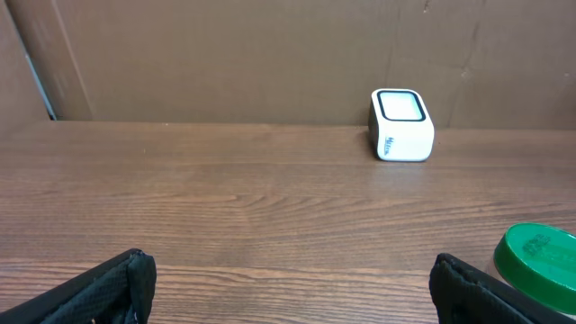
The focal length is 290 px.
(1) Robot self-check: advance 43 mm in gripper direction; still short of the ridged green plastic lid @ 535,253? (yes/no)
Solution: yes
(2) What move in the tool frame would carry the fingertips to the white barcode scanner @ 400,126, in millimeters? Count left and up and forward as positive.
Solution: (-181, -82, 379)
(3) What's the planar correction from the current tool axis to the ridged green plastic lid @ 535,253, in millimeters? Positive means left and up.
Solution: (-182, -81)
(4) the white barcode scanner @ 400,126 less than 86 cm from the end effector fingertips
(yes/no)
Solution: yes
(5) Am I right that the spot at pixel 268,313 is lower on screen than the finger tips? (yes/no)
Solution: yes
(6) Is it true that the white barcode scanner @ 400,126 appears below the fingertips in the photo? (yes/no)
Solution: no
